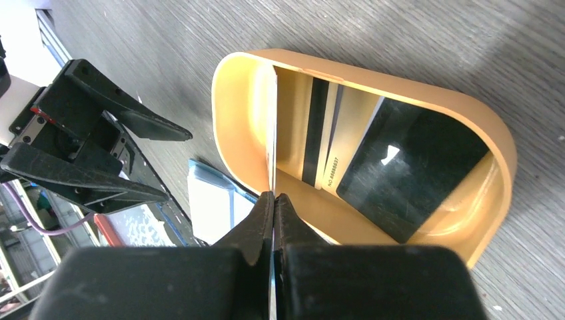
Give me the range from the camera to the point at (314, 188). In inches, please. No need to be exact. 9
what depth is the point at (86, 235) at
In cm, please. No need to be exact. 333
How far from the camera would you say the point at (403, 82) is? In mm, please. 145
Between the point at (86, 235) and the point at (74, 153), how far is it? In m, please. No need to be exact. 3.77
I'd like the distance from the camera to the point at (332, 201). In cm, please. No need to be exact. 21
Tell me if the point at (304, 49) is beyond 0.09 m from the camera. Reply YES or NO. YES
